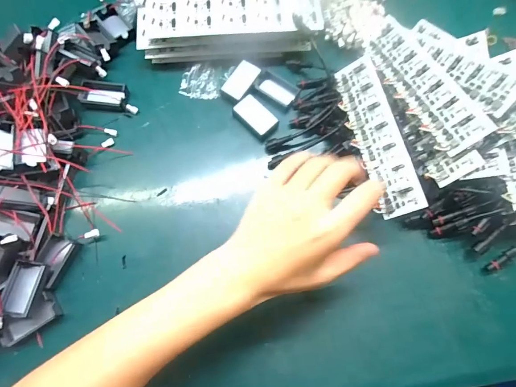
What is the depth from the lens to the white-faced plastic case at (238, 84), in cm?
40.5
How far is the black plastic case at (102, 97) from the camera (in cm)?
40.0
